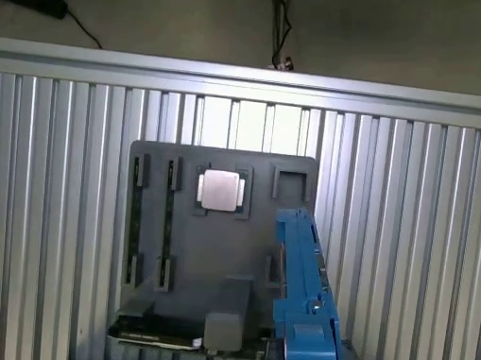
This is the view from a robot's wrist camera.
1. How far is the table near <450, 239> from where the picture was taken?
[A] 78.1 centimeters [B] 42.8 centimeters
[B] 42.8 centimeters
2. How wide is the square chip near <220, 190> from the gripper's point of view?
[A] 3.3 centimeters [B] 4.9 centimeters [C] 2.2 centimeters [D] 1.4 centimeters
[B] 4.9 centimeters
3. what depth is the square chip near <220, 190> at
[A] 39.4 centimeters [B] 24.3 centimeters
[A] 39.4 centimeters
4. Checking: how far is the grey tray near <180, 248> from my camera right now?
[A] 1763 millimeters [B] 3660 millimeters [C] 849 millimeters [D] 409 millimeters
[D] 409 millimeters
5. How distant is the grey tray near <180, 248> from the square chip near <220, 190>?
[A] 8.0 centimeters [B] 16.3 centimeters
[A] 8.0 centimeters
